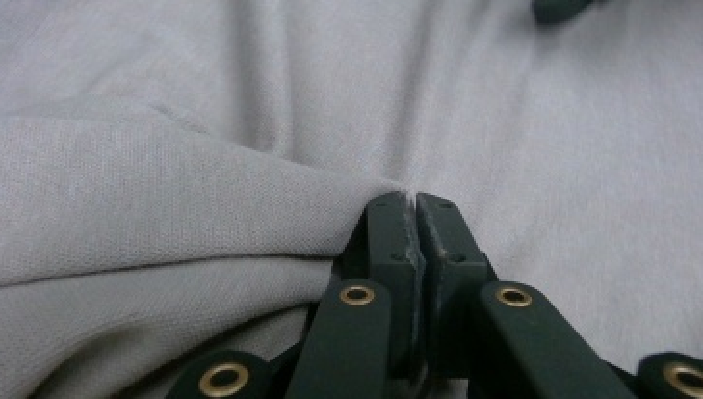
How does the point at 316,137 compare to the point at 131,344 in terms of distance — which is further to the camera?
the point at 316,137

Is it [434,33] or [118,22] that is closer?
[118,22]

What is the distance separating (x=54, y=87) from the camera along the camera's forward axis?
0.367 feet

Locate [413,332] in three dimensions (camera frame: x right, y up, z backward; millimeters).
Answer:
(12, -26, -80)

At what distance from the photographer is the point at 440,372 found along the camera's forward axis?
0.079 metres

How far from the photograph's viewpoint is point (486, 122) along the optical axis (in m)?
0.134

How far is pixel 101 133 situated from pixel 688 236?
170mm

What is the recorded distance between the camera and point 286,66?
0.132 meters

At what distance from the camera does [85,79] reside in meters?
0.115

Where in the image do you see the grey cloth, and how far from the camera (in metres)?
(205, 209), 0.087 metres

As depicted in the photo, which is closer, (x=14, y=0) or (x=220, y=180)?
(x=220, y=180)

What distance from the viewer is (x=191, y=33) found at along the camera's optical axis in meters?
0.135

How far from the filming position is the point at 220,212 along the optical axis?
0.088 metres

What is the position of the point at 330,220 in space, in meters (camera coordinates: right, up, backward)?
(-0.005, -0.005, -0.096)

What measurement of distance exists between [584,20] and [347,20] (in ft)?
0.345

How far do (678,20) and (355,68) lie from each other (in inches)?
6.35

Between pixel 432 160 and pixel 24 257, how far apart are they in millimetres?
94

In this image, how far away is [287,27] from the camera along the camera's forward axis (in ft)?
0.476
